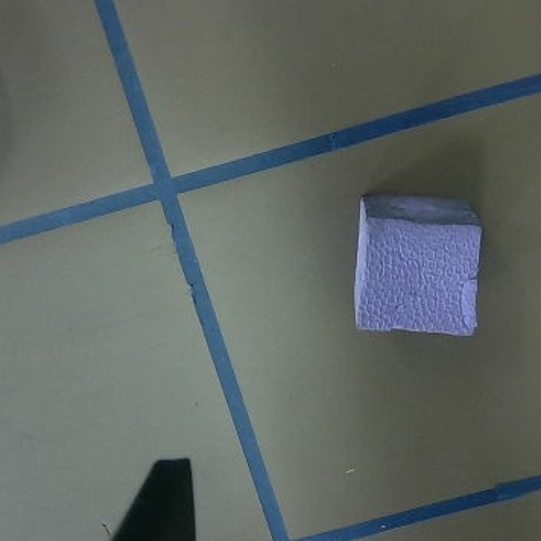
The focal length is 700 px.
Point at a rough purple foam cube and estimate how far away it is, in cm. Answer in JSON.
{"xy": [415, 284], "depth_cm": 34.1}
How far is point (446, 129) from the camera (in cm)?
38.8
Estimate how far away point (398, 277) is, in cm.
34.0
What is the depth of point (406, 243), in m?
0.34
